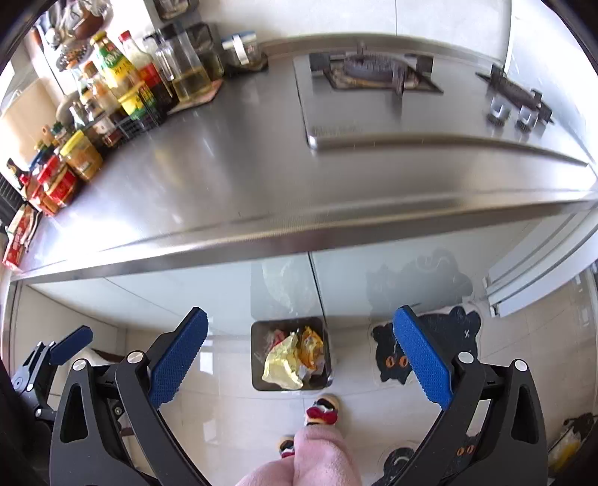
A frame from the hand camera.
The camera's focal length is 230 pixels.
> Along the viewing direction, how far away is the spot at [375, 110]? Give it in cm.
24.3 cm.
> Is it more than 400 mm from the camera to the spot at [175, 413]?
Yes.
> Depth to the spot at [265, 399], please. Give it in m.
0.801 m.
